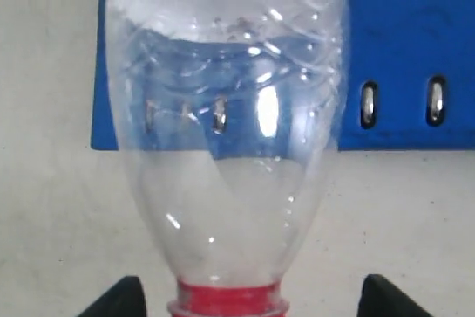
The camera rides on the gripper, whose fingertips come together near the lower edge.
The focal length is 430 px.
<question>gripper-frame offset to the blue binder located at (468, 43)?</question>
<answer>Right by 0.061 metres; up by 0.069 metres; forward by 0.026 metres</answer>
